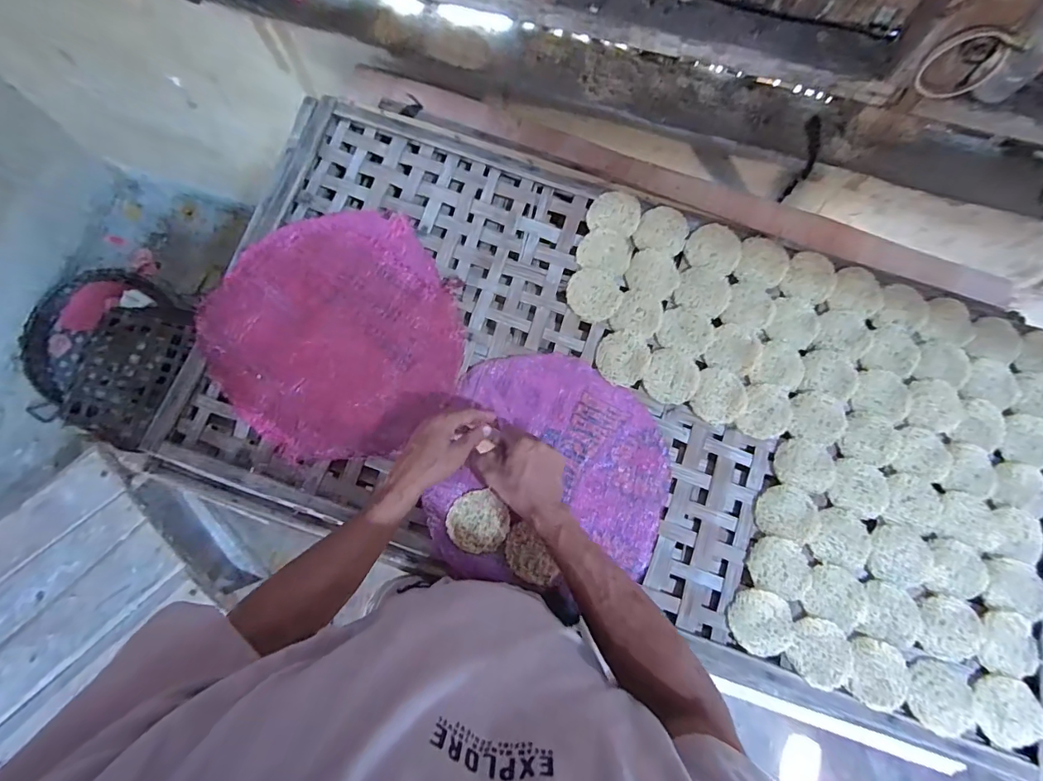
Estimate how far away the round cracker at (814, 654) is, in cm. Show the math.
Edge pixels: (819, 618), (819, 689)
Real span ≈ 8.9 cm
Apparent span = 689 − 618 = 71 px
Focal length ≈ 460 px
Distance from the camera = focal length × real span ÷ apparent span = 460 × 8.9 ÷ 71 = 57.7 cm
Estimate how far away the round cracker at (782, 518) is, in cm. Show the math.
Edge pixels: (754, 515), (818, 515)
Real span ≈ 8.8 cm
Apparent span = 818 − 754 = 64 px
Distance from the camera = focal length × real span ÷ apparent span = 460 × 8.8 ÷ 64 = 63.3 cm
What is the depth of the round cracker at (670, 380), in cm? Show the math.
Edge pixels: (641, 379), (699, 379)
Real span ≈ 8.4 cm
Apparent span = 699 − 641 = 58 px
Distance from the camera = focal length × real span ÷ apparent span = 460 × 8.4 ÷ 58 = 66.6 cm
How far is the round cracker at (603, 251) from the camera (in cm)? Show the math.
Edge pixels: (578, 245), (630, 259)
Real span ≈ 8.2 cm
Apparent span = √((630 − 578)² + (259 − 245)²) = 54 px
Distance from the camera = focal length × real span ÷ apparent span = 460 × 8.2 ÷ 54 = 69.9 cm
